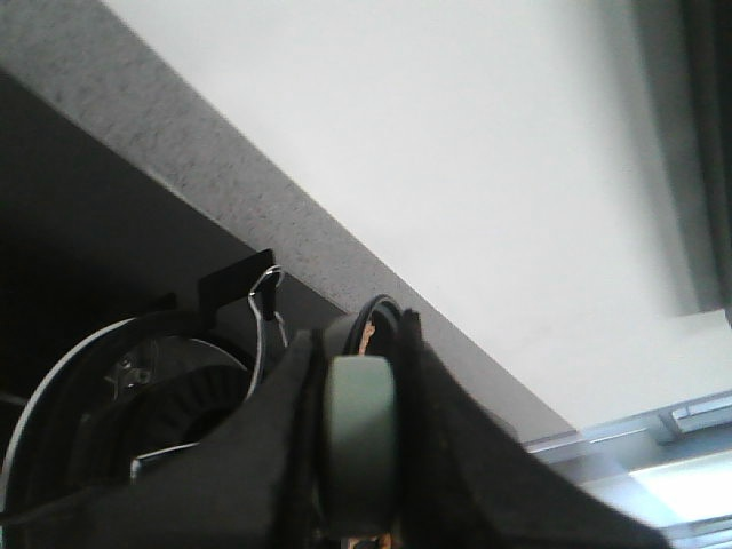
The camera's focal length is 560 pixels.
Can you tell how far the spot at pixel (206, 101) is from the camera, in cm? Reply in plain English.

The depth is 41.6 centimetres.

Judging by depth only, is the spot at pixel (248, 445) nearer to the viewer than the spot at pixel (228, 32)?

yes

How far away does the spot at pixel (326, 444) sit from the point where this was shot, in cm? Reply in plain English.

Its depth is about 9.5 centimetres.

